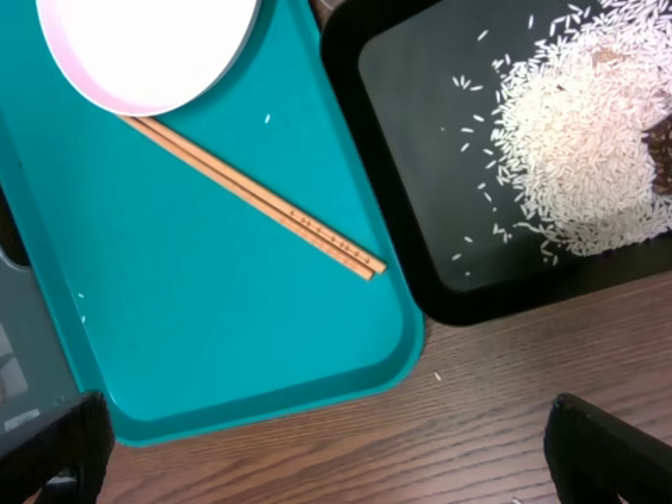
Prompt: You're trying to reach the round white plate located at column 144, row 51. Move left or right?
Response: Left

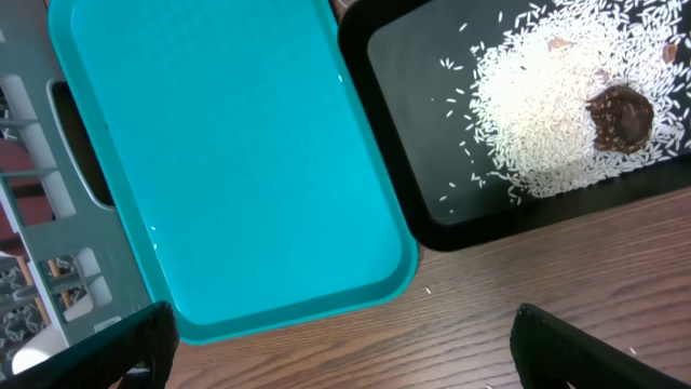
Prompt: You're trying to reach the teal tray located at column 274, row 246. Move left or right?
Response: Left

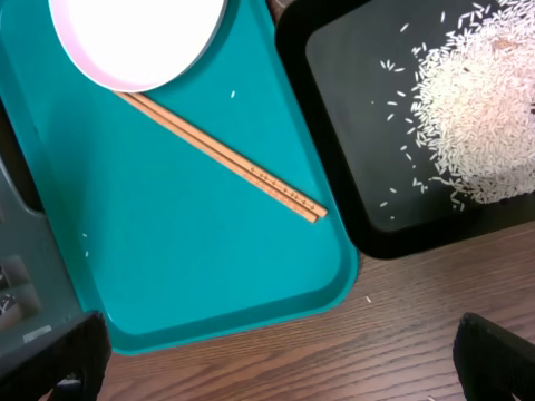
Prompt: You're trying to reach the round white plate located at column 133, row 40. Move left or right?
Response: Left

